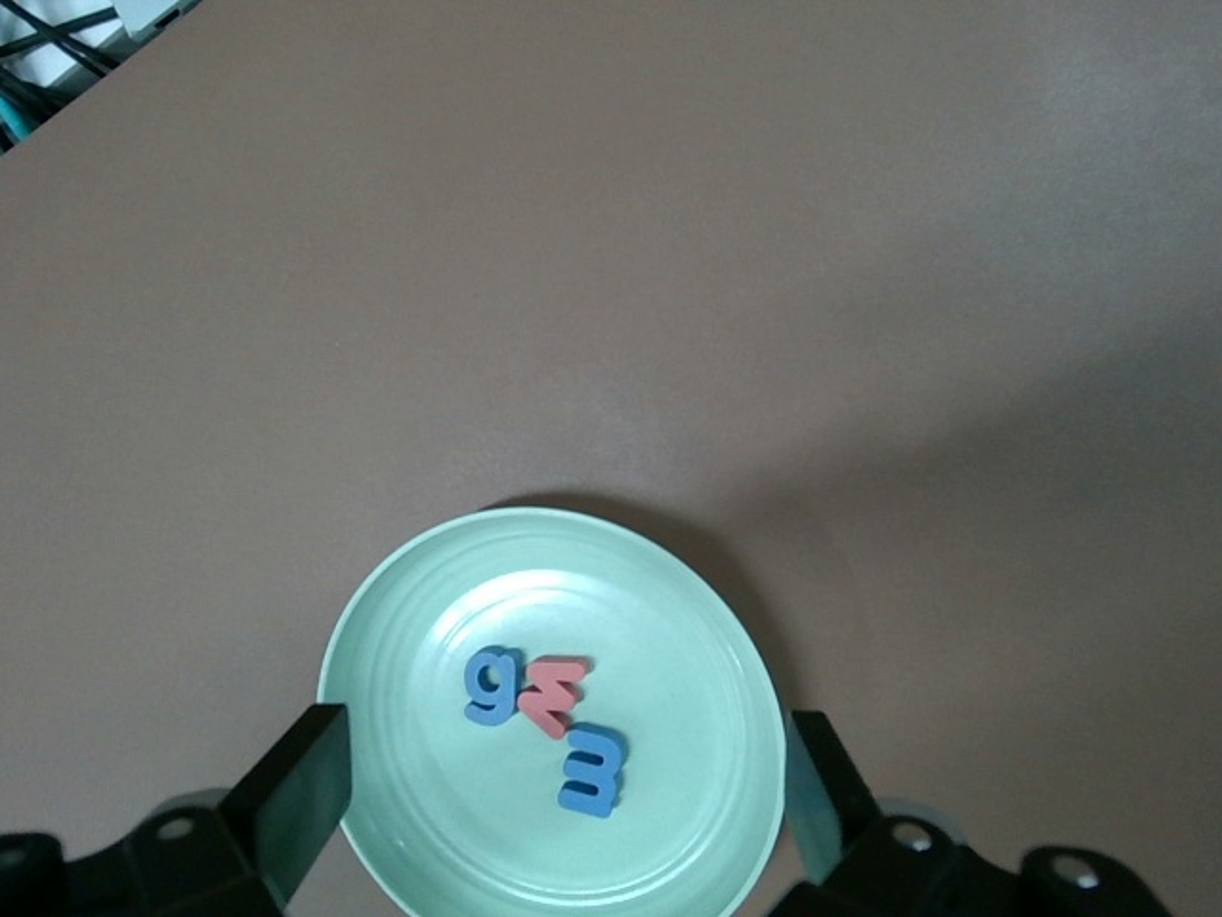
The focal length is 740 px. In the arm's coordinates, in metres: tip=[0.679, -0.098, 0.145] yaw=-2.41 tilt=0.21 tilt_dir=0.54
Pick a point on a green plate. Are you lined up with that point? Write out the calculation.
Green plate: at (455, 822)
Going straight down, the gripper lands at: (663, 601)
Gap right in the picture ~ -0.097 m
Gap up in the picture ~ -0.106 m
Picture right, in the arm's axes = (cos(yaw), sin(yaw)) = (cos(-2.41), sin(-2.41)) = (-0.744, -0.668)
Picture up, in the arm's axes = (-sin(yaw), cos(yaw)) = (0.668, -0.744)
Move = gap right * picture right + gap up * picture up = -0.097 * (-0.744, -0.668) + (-0.106) * (0.668, -0.744) = (0.001, 0.144) m
New position = tip + move = (0.679, -0.098) + (0.001, 0.144) = (0.680, 0.046) m
Length of the move = sqrt(0.001**2 + 0.144**2) = 0.144 m
Lined up (within 0.02 m)? 0.144 >= 0.02, so no
